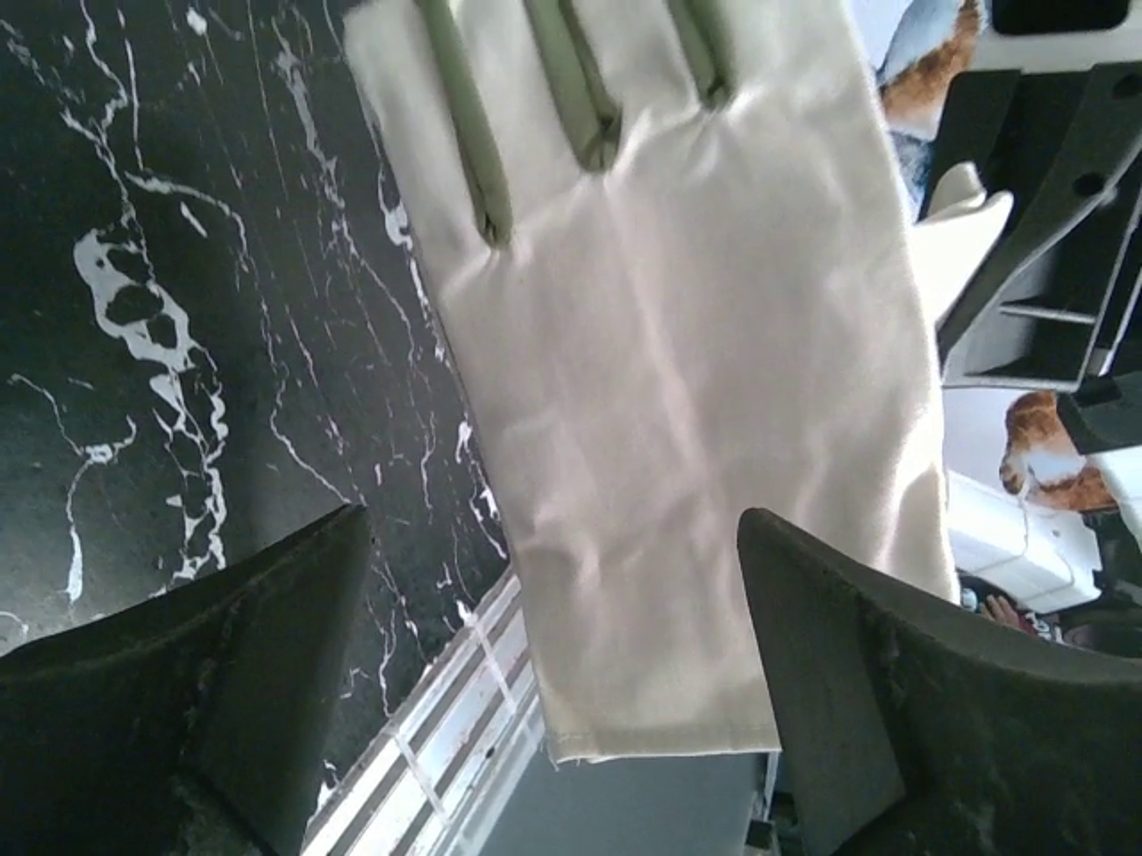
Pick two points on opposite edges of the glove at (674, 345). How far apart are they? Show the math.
Physical size ~ 15.0 cm
Edge pixels: (468, 405), (982, 257)
Size in pixels = sqrt((982 - 468)**2 + (405 - 257)**2) = 535 px
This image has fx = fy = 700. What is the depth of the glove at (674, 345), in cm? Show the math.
Distance = focal length * physical size / size in pixels = 700 * 15.0 / 535 = 19.6 cm
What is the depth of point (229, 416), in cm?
22.4
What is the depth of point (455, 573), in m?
0.327
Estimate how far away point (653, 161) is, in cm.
17.4
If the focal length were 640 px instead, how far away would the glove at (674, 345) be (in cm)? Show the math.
Distance = focal length * physical size / size in pixels = 640 * 15.0 / 535 = 17.9 cm
